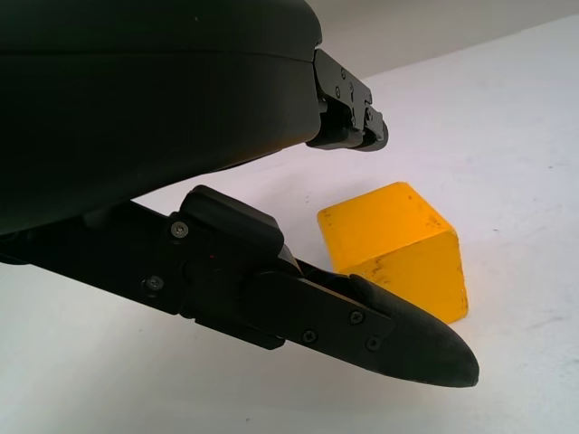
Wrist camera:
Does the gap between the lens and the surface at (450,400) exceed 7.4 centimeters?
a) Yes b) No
a)
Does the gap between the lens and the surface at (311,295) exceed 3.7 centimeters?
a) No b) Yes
b)
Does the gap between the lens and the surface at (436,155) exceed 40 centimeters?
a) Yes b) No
b)
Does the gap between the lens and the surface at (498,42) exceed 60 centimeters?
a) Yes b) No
b)
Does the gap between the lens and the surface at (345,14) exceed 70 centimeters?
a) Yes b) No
b)
